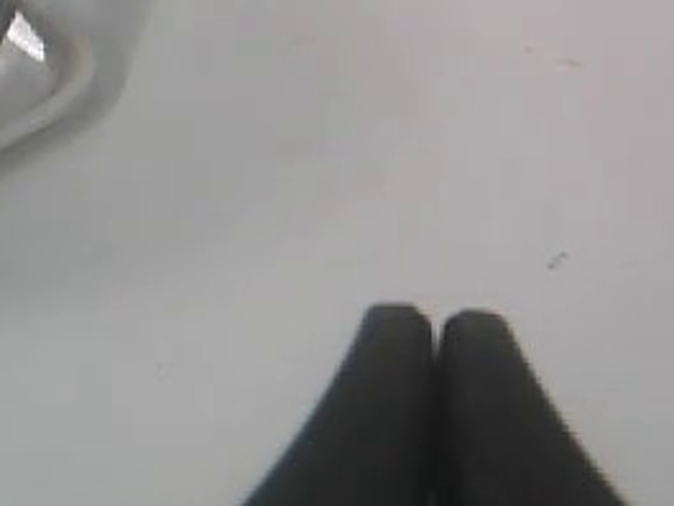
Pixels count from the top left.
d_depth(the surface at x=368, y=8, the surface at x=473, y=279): 10.1 cm
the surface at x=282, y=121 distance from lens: 42.0 cm
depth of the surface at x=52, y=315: 37.0 cm
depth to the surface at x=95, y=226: 39.4 cm
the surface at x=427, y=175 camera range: 39.3 cm
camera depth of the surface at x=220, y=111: 42.8 cm
